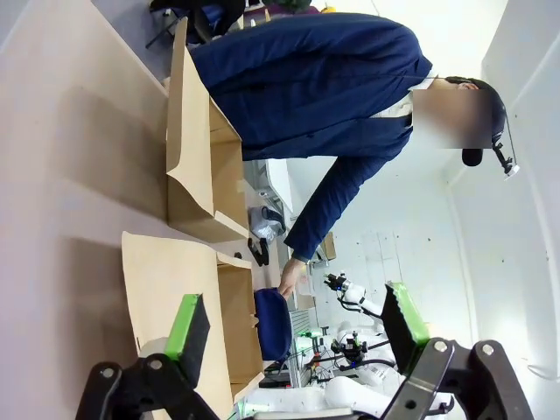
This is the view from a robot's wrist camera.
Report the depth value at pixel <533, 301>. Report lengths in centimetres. Approximately 210.2 cm
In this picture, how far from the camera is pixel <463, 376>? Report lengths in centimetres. Approximately 8.4 cm
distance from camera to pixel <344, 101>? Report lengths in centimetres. Approximately 69.7 cm
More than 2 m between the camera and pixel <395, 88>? No
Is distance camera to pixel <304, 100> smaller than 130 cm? Yes
